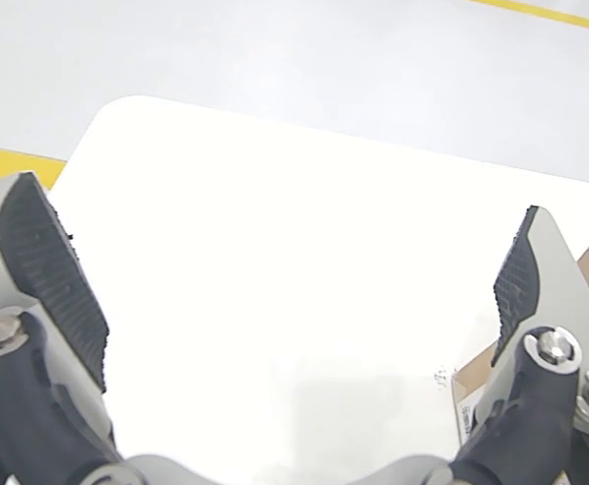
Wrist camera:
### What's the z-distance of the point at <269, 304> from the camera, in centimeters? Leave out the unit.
43.6

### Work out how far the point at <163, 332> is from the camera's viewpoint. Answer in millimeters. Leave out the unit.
411

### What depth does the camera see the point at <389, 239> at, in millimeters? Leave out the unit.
492

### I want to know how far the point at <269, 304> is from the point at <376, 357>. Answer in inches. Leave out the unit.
4.1

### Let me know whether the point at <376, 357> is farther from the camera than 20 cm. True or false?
true

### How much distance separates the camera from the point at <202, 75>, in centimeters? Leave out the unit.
148.0

